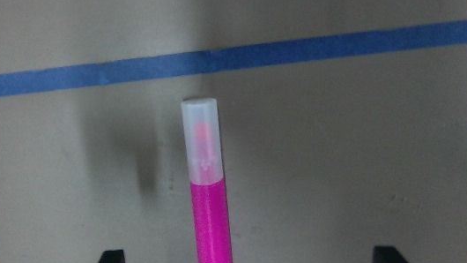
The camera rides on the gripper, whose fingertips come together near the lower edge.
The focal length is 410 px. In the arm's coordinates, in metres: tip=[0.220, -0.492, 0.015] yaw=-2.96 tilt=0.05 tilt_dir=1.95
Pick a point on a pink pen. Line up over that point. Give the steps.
Pink pen: pixel (199, 111)
Where the gripper would land: (240, 219)
Offset right in the image ≈ -0.018 m
Offset up in the image ≈ 0.054 m
Image right, in the arm's axes = (cos(yaw), sin(yaw)) = (cos(-2.96), sin(-2.96)) = (-0.984, -0.181)
Image up, in the arm's axes = (-sin(yaw), cos(yaw)) = (0.181, -0.984)
Move = offset right · image right + offset up · image up = -0.018 · (-0.984, -0.181) + 0.054 · (0.181, -0.984) = (0.027, -0.050) m
New position = tip + move = (0.220, -0.492) + (0.027, -0.050) = (0.247, -0.542) m
Length of the move = √(0.027² + (-0.050)²) = 0.057 m
Already lined up (within 0.02 m)? 0.057 ≥ 0.02, so no
